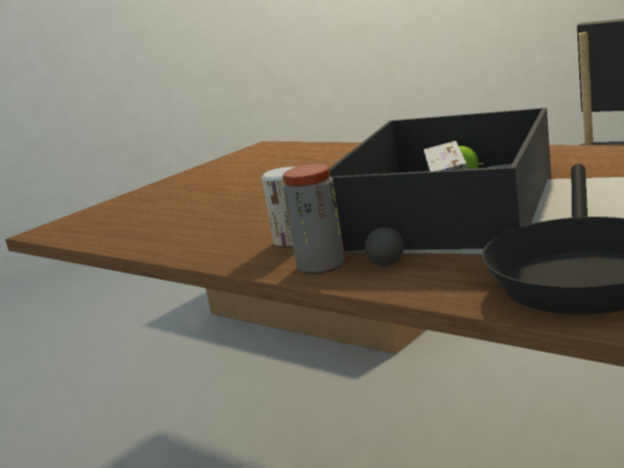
(1) Tell me the distance from the viewpoint to the jar at pixel (313, 218). I need it in feet.
Solution: Depth: 3.7 feet.
(2) Roughly how much farther back than pixel (537, 211) is pixel (260, 216) in feet?
Solution: Close to 0.7 feet.
(3) From this vantage point, how far off is the ball at pixel (384, 247) in feet?
Solution: Maybe 3.7 feet.
(4) quick check: pixel (325, 231) or pixel (254, 122) closer to cam?
Solution: That's pixel (325, 231).
(5) Can you tell how far the pan at pixel (563, 259) is from the camera in feet?
Solution: Maybe 3.5 feet.
(6) Find the depth of pixel (291, 381). I need it in feet.
Solution: Roughly 7.8 feet from the viewpoint.
(7) How far from the camera would you say pixel (383, 128) is in feet?
Solution: It's 4.9 feet away.
